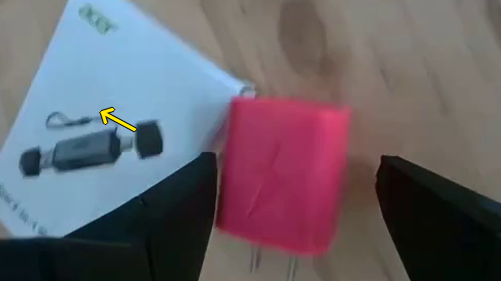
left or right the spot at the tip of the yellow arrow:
left
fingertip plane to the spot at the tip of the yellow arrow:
2.3 cm
